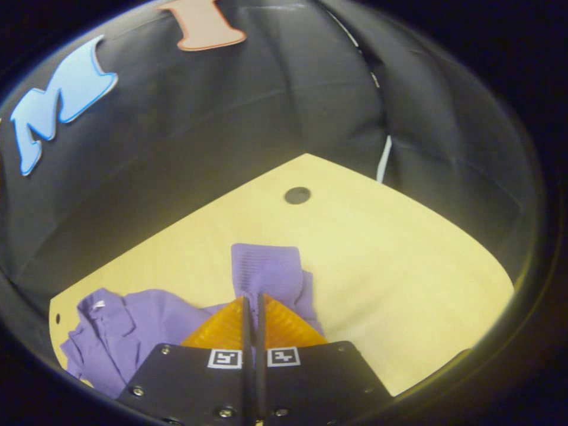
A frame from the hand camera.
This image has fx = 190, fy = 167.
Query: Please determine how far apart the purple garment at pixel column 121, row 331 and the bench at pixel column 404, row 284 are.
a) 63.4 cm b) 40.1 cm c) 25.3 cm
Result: b
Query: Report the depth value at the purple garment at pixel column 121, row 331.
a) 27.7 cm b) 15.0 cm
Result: b
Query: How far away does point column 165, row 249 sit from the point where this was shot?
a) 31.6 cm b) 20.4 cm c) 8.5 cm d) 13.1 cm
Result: a
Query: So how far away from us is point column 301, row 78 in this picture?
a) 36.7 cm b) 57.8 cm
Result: a
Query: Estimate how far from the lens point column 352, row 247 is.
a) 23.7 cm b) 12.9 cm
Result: a
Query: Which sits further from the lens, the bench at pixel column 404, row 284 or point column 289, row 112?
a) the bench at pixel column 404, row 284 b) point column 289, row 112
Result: b
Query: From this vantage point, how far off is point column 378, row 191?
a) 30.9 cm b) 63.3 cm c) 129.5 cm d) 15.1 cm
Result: a
